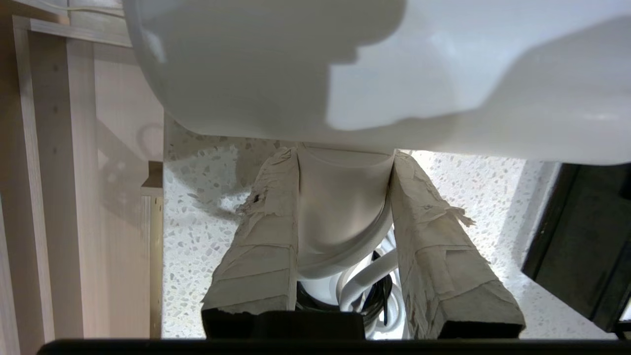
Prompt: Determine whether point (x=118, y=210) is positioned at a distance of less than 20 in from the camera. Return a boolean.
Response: False

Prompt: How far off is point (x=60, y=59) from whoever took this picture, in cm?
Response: 61.7 cm.

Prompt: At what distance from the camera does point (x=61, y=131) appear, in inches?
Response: 25.1 in.

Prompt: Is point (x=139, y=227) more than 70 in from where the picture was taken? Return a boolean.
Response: False

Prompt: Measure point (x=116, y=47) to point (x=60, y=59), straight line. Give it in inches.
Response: 4.0 in.

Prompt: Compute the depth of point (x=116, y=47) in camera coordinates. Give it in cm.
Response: 65.6 cm.

